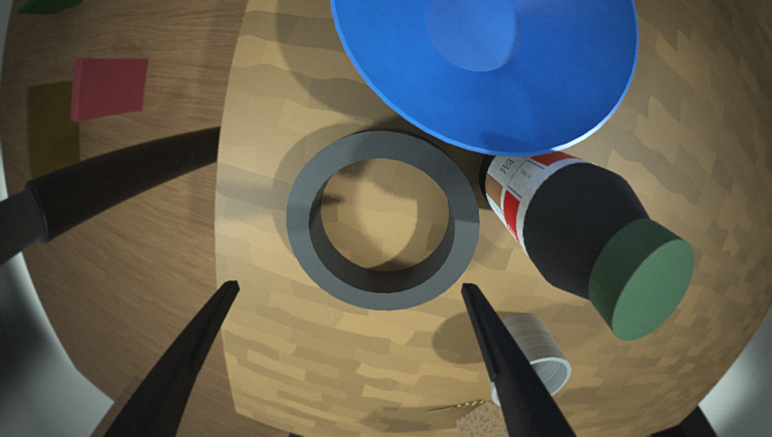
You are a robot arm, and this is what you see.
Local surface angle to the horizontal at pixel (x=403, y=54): 53°
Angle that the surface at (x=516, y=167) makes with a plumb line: 0°
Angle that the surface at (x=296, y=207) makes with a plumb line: 90°
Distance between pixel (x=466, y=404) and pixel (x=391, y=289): 17 centimetres
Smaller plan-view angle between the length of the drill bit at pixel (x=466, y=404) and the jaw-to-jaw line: 20°
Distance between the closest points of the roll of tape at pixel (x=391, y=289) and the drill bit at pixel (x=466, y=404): 15 centimetres
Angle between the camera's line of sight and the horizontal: 68°
